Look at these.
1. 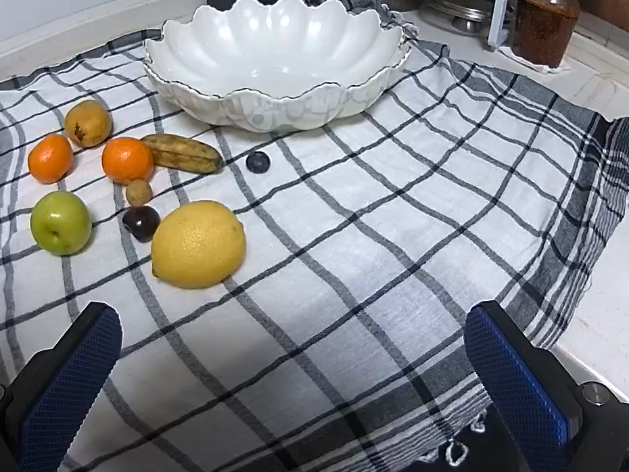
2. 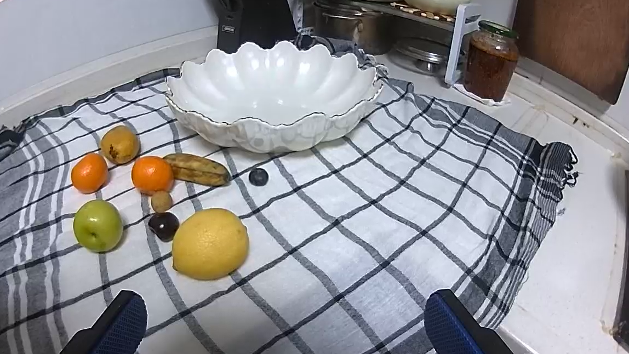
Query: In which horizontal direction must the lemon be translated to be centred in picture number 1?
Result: right
